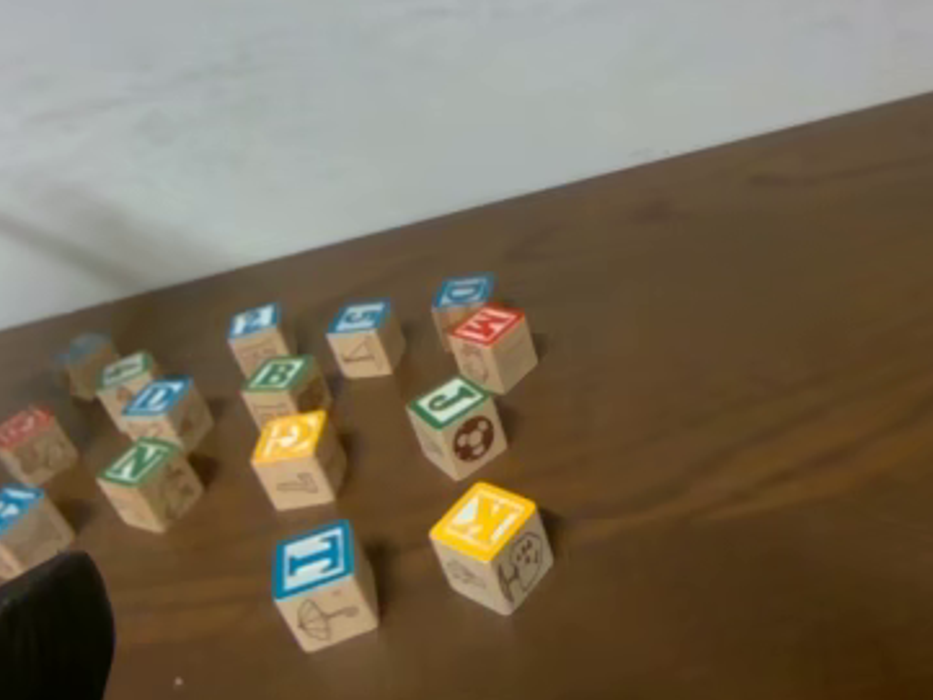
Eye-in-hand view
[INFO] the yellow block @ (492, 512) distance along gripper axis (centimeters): 17.5
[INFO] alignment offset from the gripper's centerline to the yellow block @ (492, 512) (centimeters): 1.0 to the left and 11.8 down
